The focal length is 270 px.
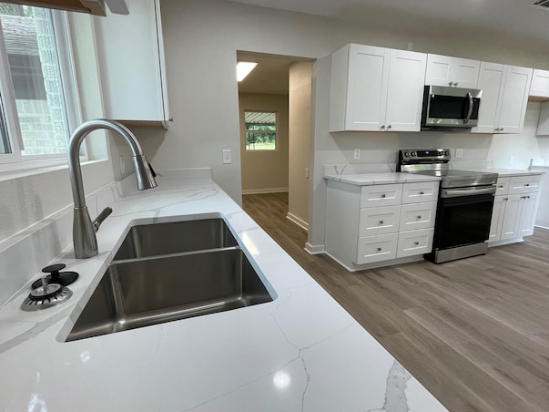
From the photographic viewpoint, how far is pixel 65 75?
1447mm

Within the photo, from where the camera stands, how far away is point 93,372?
41cm

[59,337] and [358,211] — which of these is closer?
[59,337]

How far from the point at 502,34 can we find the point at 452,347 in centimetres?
353

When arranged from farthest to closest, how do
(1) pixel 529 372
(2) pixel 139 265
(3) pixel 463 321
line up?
(3) pixel 463 321 > (1) pixel 529 372 > (2) pixel 139 265

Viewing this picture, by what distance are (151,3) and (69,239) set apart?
150 cm

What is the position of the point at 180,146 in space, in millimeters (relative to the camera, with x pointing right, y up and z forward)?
(-842, 536, 2445)

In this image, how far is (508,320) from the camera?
1924 millimetres

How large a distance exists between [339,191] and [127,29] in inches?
85.2

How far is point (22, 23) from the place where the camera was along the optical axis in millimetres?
1080

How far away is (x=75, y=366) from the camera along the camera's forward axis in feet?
1.38

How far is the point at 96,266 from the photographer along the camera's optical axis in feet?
2.51

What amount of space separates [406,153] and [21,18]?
3262 mm

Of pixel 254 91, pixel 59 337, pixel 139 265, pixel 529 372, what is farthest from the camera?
pixel 254 91

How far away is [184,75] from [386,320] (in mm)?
2540

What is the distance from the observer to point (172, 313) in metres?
0.98

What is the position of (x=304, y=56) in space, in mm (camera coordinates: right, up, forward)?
(300, 1491, 2695)

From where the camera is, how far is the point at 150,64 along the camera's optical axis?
1720mm

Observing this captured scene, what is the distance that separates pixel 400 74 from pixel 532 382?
256 centimetres

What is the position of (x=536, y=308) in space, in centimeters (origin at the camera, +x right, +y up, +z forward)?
(200, -78, 206)

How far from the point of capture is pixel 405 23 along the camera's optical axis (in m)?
2.80

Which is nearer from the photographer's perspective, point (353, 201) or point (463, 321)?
point (463, 321)
